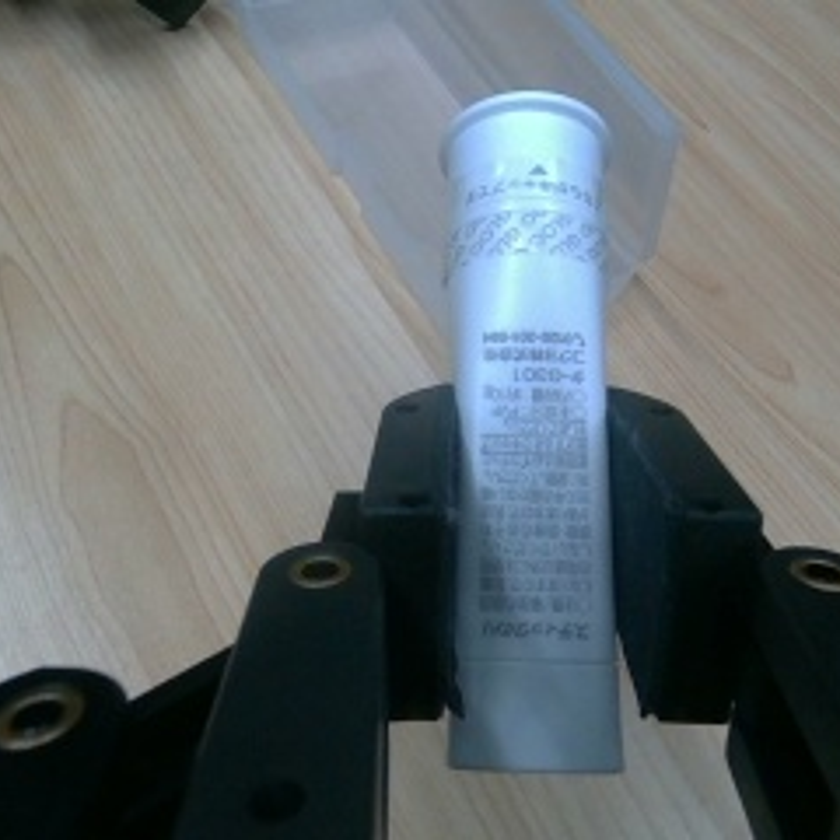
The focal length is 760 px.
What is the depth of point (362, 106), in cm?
30.1
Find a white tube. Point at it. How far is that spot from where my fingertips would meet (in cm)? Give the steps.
Where the fingertips would meet: at (510, 463), depth ≈ 11.2 cm
White tube: at (533, 435), depth ≈ 9.6 cm
Ahead = object depth − fingertip depth = 9.6 − 11.2 = -1.6 cm
Right of the fingertips ≈ 0.2 cm
Down from the fingertips ≈ -0.4 cm
Total distance = √(ahead² + right² + down²) = √((-1.6)² + 0.2² + (-0.4)²) = 1.7 cm
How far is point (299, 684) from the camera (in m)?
0.058
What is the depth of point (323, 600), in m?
0.067
